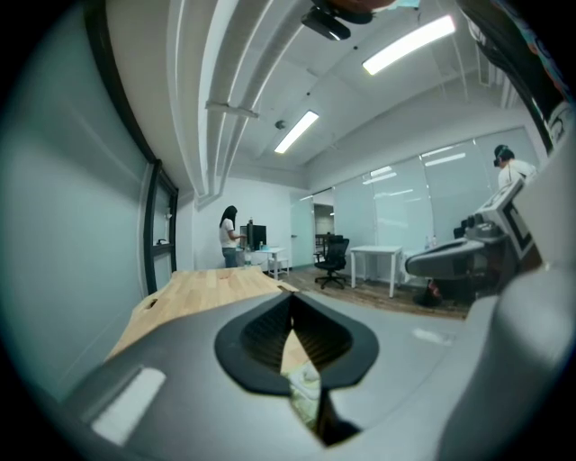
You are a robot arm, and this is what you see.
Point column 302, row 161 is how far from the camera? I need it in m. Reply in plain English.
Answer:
Looking through the camera, point column 302, row 161 is about 4.316m away.
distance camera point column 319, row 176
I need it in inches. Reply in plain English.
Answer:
The estimated depth of point column 319, row 176 from the camera is 162.7in.
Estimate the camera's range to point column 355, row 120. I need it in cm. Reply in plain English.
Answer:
From where the picture was taken, point column 355, row 120 is about 243.7cm away.
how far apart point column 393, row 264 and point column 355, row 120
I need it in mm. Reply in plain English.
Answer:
The vector from point column 393, row 264 to point column 355, row 120 has a length of 3072mm.
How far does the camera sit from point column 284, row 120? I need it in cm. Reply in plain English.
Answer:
The distance from the camera to point column 284, row 120 is 243.4cm.
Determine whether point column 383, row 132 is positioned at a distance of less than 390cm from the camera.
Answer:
yes
